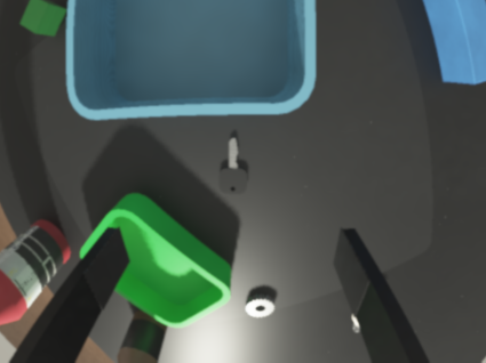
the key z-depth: 8.2 inches.
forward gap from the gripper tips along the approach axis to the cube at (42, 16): 3.4 inches.
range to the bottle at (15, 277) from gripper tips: 8.8 inches.
